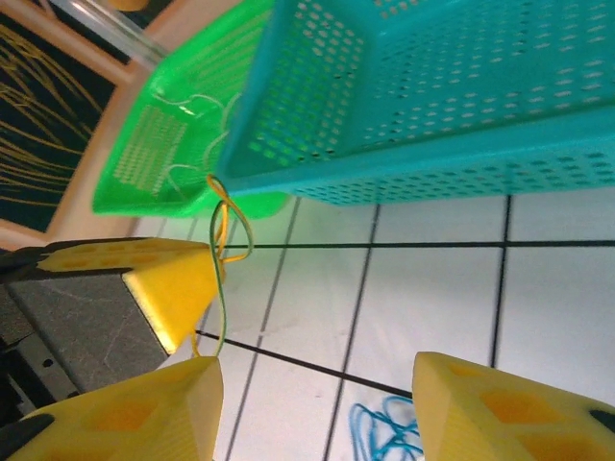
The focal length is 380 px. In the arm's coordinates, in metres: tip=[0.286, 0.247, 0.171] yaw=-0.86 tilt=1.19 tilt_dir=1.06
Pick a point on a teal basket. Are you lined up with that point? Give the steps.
Teal basket: pixel (381, 101)
Going straight down, the gripper lands at: (521, 430)
Error right in the picture: about -0.032 m
Error up in the picture: about 0.274 m
Picture right, in the arm's axes = (cos(yaw), sin(yaw)) = (cos(-0.86), sin(-0.86)) = (0.652, -0.758)
Picture up, in the arm's axes = (-sin(yaw), cos(yaw)) = (0.758, 0.652)
Move = error right * picture right + error up * picture up = -0.032 * (0.652, -0.758) + 0.274 * (0.758, 0.652) = (0.187, 0.203) m
Target = tip + move = (0.286, 0.247) + (0.187, 0.203) = (0.473, 0.450) m
Length of the move = sqrt(0.187^2 + 0.203^2) = 0.276 m
Lined up (within 0.02 m)? 0.276 >= 0.02, so no
